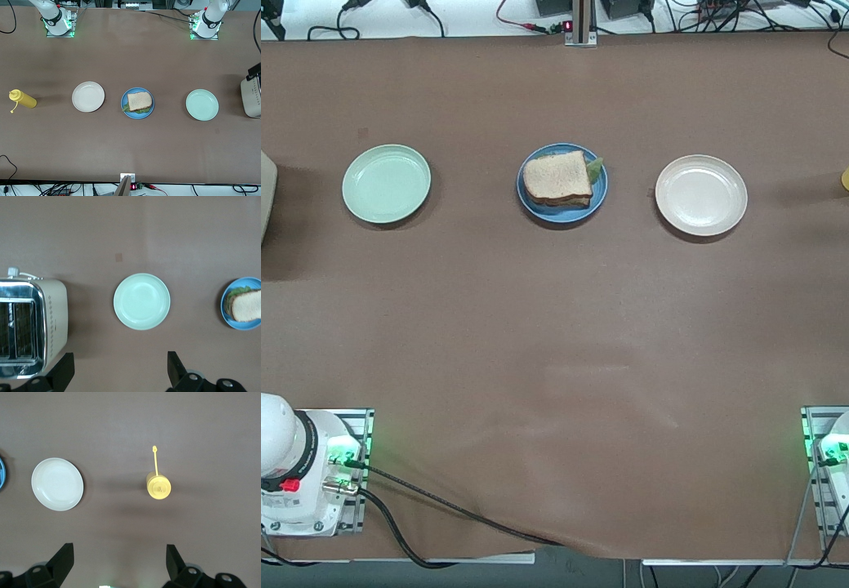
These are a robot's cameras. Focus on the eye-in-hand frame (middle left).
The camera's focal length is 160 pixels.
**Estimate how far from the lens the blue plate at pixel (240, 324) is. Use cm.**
59.6 centimeters

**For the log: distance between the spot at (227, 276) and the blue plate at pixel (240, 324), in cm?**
18.8 centimeters

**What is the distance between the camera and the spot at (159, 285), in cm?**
56.0 centimeters

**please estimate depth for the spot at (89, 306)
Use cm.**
56.7 centimeters

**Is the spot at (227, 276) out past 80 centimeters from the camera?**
No

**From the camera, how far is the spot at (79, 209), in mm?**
529 millimeters

